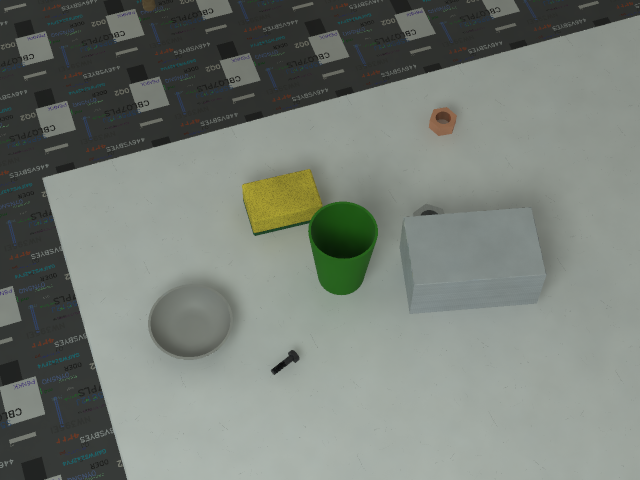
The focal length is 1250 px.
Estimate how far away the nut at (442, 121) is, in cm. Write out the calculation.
Real span ≈ 3.9 cm
Endpoints: (438, 135), (446, 108)
Span in the image = √((446 - 438)² + (135 - 108)²) = 28 px
Depth = focal length × real span / span in the image = 1250 × 3.9 / 28 = 174.1 cm
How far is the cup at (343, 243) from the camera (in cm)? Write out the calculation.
Real span ≈ 11.6 cm
Endpoints: (343, 202), (343, 294)
Span in the image = 294 - 202 = 92 px
Depth = focal length × real span / span in the image = 1250 × 11.6 / 92 = 157.6 cm
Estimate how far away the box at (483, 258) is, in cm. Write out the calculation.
Real span ≈ 16.5 cm
Endpoints: (402, 265), (541, 254)
Span in the image = √((541 - 402)² + (265 - 254)²) = 139 px
Depth = focal length × real span / span in the image = 1250 × 16.5 / 139 = 148.4 cm
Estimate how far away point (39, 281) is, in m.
2.456
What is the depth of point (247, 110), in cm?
267.7
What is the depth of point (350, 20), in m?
2.811
